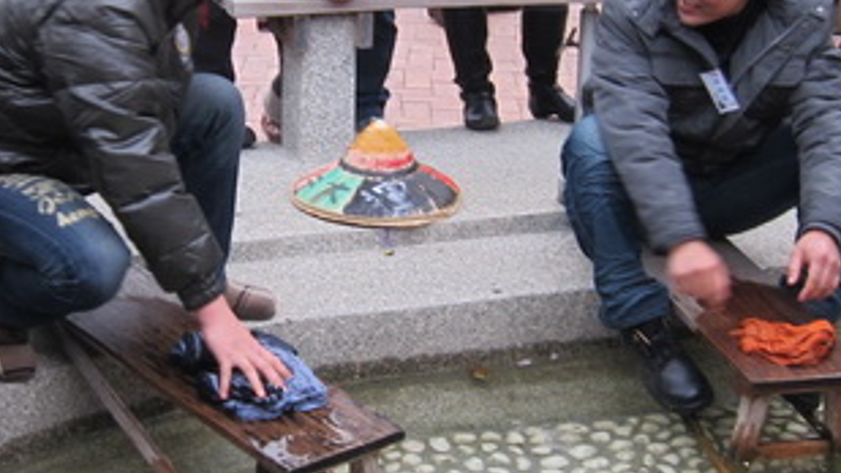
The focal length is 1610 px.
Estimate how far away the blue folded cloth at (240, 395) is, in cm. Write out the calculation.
Endpoints: (172, 353), (327, 403)
Real span ≈ 30.4 cm
Span in the image = sqrt((327 - 172)^2 + (403 - 353)^2) = 163 px
Depth = focal length * real span / span in the image = 1610 * 30.4 / 163 = 300.3 cm
